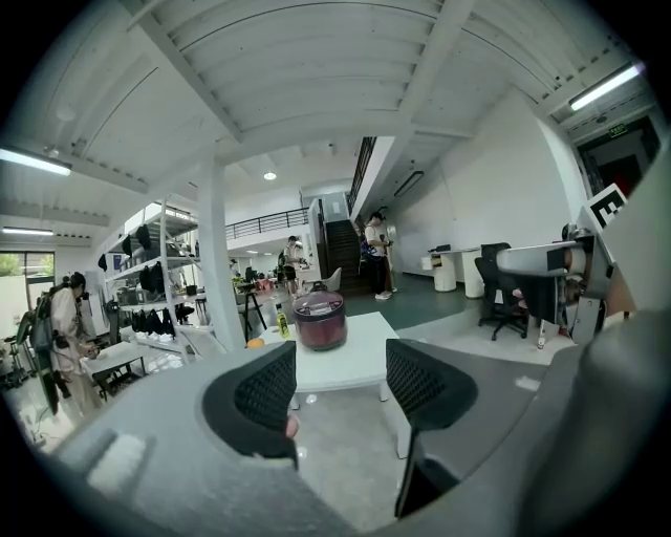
Q: Now determine: the surface at [478, 250] or the rice cooker, which is farther from the camera?
A: the surface at [478, 250]
Q: Between the surface at [435, 172] and the surface at [262, 126], which is nearer the lens?
A: the surface at [262, 126]
